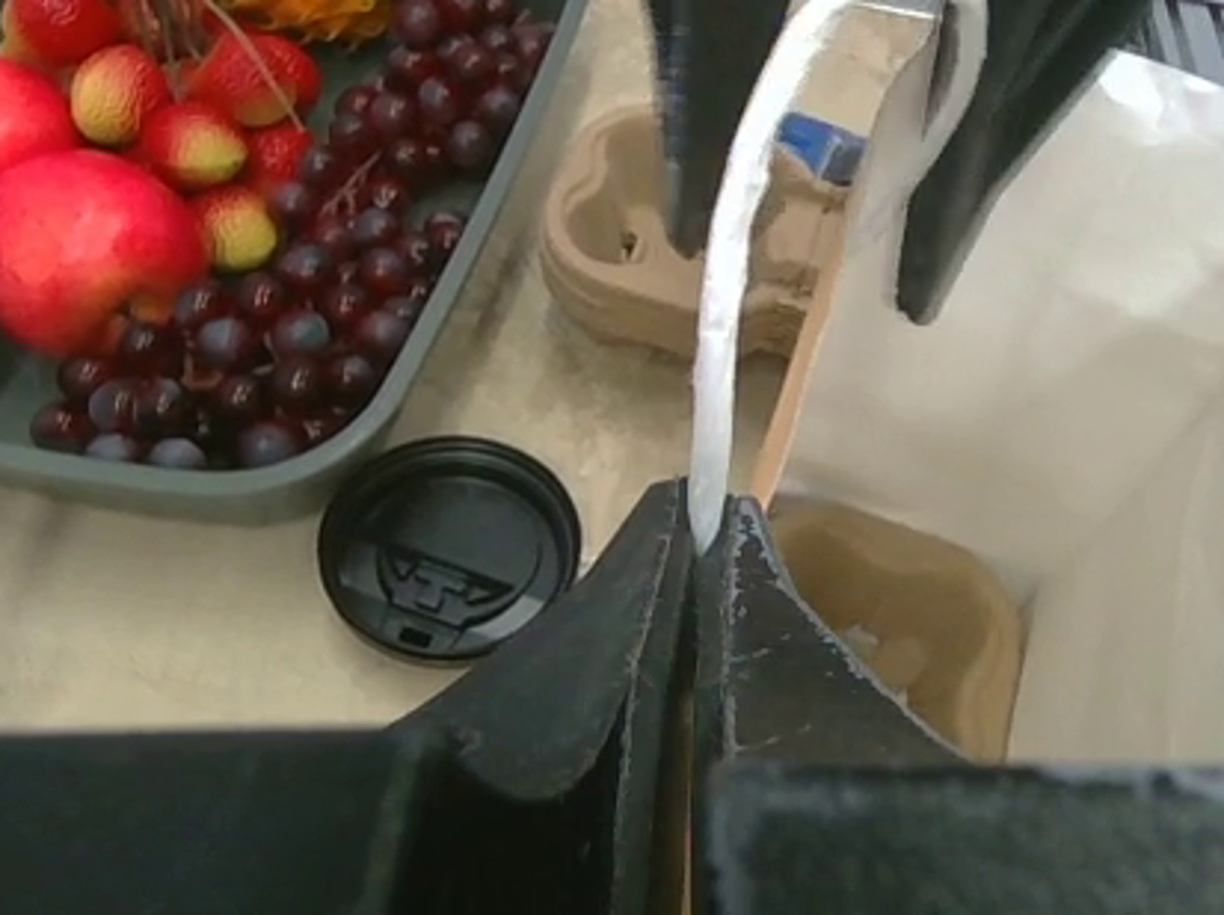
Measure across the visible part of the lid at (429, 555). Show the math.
Physical span ≈ 9.0 cm
Endpoints: (342, 618), (547, 471)
Apparent span = √((547 − 342)² + (618 − 471)²) = 252 px
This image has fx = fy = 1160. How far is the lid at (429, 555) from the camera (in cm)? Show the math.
Depth = focal length × physical span / apparent span = 1160 × 9.0 / 252 = 41.4 cm
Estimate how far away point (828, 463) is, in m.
0.406
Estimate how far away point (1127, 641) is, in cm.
32.8
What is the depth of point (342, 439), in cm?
39.0
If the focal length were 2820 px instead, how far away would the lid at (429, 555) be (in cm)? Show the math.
Depth = focal length × physical span / apparent span = 2820 × 9.0 / 252 = 100.7 cm
